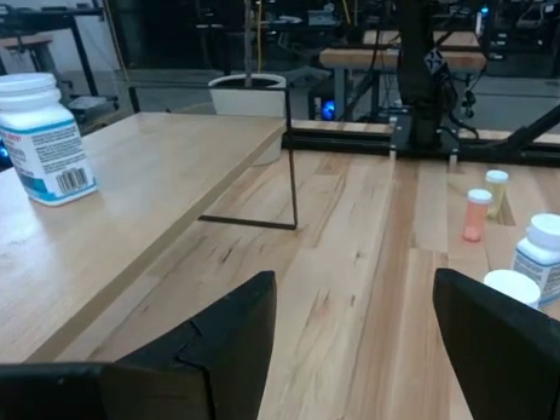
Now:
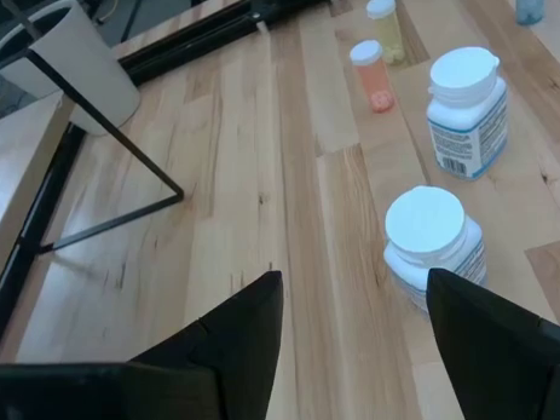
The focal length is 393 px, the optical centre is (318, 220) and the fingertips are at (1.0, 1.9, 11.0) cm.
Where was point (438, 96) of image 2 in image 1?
[531, 235]
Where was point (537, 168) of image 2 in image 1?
out of view
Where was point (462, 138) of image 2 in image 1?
[537, 270]
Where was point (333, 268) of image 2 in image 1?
[404, 317]
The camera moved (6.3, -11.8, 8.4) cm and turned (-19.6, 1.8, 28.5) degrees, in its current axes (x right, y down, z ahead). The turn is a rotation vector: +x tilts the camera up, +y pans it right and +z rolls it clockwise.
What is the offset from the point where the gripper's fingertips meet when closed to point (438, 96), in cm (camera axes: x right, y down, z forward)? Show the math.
Match in image 1: (531, 235)
Lens distortion: small
Without the rotation = (531, 235) rotated by (19.6, -1.8, -28.5) degrees = (480, -9)
Shift in y = -9 − 96 = -105 px
Pixels from centre = -9 − 220 = -229 px
Depth = (focal length × move down − pixels from centre × move ahead) / shift = (393 × (-11.8) − (-229) × 8.4) / (-105) = (-4637.4 − (-1923.6)) / (-105) = -2713.8 / (-105) = 25.8 cm
Right of the camera = (x − centre x) × depth / focal length = (438 − 318) × 25.8 / 393 = 7.9 cm
Down from the camera = (y − centre y) × depth / focal length = (96 − 220) × 25.8 / 393 = -8.1 cm
Offset = (right, down, depth) − fingertips = (7.9, -8.1, 25.8) − (1.0, 1.9, 11.0) = (6.9, -10.0, 14.8) cm
Between the fingers? no
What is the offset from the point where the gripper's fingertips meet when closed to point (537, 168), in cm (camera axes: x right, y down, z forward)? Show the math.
Match in image 1: out of view, so can't triangulate
Depth ≈ 28.3 cm
Right of the camera = (x − centre x) × depth / focal length = (537 − 318) × 28.3 / 393 = 15.8 cm
Down from the camera = (y − centre y) × depth / focal length = (168 − 220) × 28.3 / 393 = -3.7 cm
Offset = (right, down, depth) − fingertips = (15.8, -3.7, 28.3) − (1.0, 1.9, 11.0) = (14.8, -5.6, 17.3) cm
Between the fingers? no
